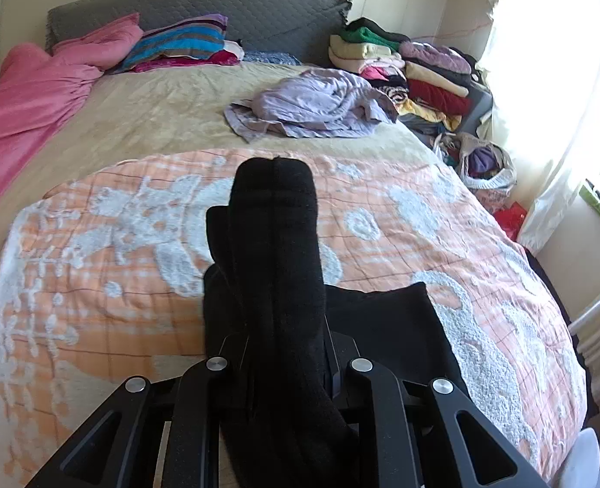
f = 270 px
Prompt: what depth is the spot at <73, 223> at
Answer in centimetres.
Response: 28.6 cm from the camera.

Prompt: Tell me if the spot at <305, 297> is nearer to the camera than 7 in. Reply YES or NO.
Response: YES

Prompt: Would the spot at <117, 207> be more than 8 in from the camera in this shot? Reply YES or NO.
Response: YES

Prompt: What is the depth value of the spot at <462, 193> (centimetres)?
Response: I'd say 58.2 cm.

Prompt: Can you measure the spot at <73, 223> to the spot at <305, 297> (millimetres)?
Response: About 393 mm.

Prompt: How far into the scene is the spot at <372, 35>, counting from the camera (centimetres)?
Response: Close to 121.0 cm.

